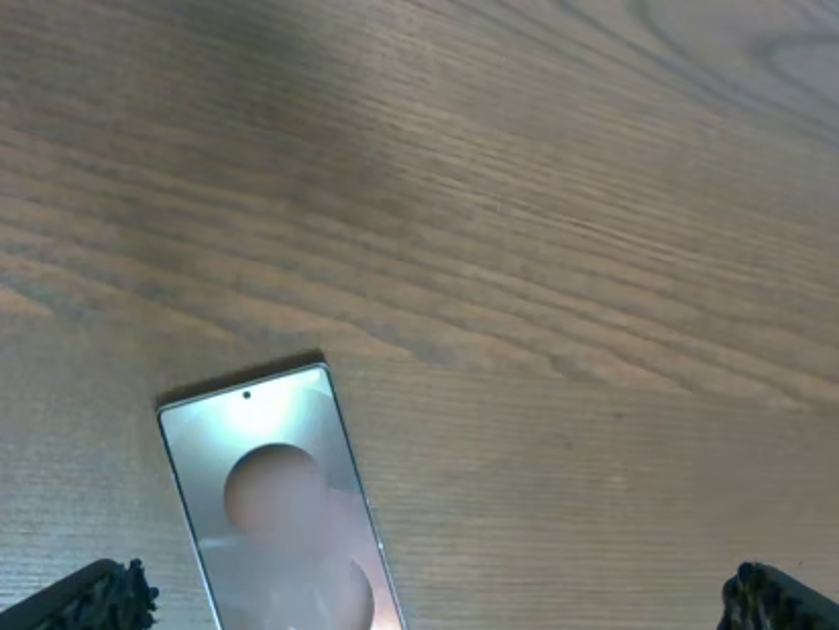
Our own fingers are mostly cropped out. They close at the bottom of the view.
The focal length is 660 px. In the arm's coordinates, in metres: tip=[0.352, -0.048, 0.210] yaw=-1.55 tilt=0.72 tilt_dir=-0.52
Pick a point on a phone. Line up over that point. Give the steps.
Phone: at (265, 476)
Where the gripper would land: (236, 508)
Offset right in the image ~ 0.012 m
Offset up in the image ~ 0.014 m
Image right, in the arm's axes = (cos(yaw), sin(yaw)) = (cos(-1.55), sin(-1.55)) = (0.021, -1.000)
Image up, in the arm's axes = (-sin(yaw), cos(yaw)) = (1.000, 0.021)
Move = offset right * image right + offset up * image up = 0.012 * (0.021, -1.000) + 0.014 * (1.000, 0.021) = (0.014, -0.012) m
Target = tip + move = (0.352, -0.048) + (0.014, -0.012) = (0.366, -0.060) m
Distance to move = sqrt(0.014**2 + (-0.012)**2) = 0.018 m
Already lined up (within 0.02 m)? 0.018 < 0.02, so yes
